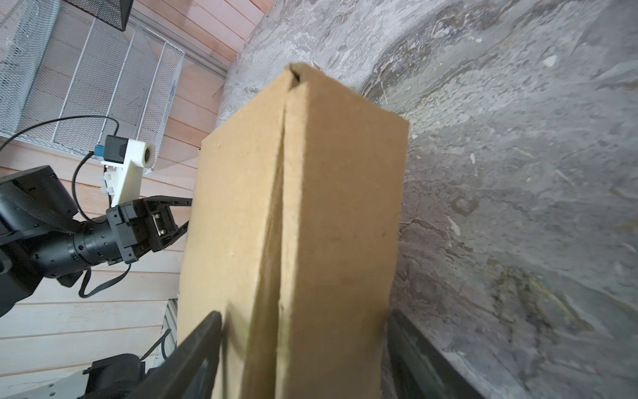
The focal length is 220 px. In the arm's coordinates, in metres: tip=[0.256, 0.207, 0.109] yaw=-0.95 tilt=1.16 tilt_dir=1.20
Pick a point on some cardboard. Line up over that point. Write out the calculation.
Cardboard: at (291, 252)
Going straight down, the gripper lands at: (300, 322)
Gap right in the picture ~ 0.027 m (measured parallel to the ground, though from here the point appears left of the landing spot)
Gap up in the picture ~ 0.022 m
Picture right, in the arm's axes = (cos(yaw), sin(yaw)) = (cos(-0.95), sin(-0.95)) = (0.582, -0.813)
Picture up, in the arm's axes = (-sin(yaw), cos(yaw)) = (0.813, 0.582)
Move = gap right * picture right + gap up * picture up = 0.027 * (0.582, -0.813) + 0.022 * (0.813, 0.582) = (0.034, -0.009) m
New position = tip + move = (0.256, 0.207) + (0.034, -0.009) = (0.290, 0.198) m
Length of the move = sqrt(0.034**2 + (-0.009)**2) = 0.035 m
Lined up already (within 0.02 m)? 0.035 >= 0.02, so no
